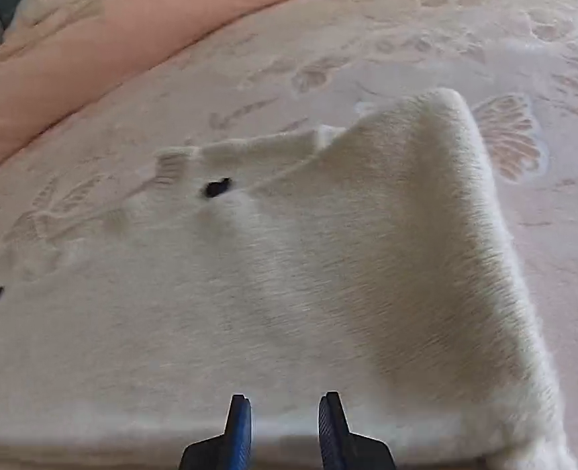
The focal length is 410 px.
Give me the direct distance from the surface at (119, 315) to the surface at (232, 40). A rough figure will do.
49 centimeters
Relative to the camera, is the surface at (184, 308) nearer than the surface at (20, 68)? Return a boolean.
true
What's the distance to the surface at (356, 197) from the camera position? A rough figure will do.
19 centimeters
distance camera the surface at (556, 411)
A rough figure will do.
10 centimeters
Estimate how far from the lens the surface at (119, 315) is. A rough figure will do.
21 centimeters
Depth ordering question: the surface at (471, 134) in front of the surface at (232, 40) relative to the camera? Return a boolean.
true
